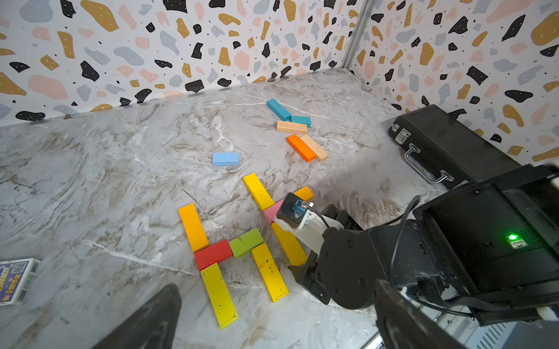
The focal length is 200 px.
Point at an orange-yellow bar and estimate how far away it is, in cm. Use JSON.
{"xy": [192, 226], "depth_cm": 36.7}
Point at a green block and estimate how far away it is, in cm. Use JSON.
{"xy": [245, 242], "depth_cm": 36.3}
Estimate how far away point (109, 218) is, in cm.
36.8
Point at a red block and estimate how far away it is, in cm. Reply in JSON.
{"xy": [213, 255], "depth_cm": 34.3}
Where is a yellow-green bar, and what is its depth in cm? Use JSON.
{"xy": [219, 294], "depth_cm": 31.3}
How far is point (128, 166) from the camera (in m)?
0.43
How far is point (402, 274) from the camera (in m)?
0.13
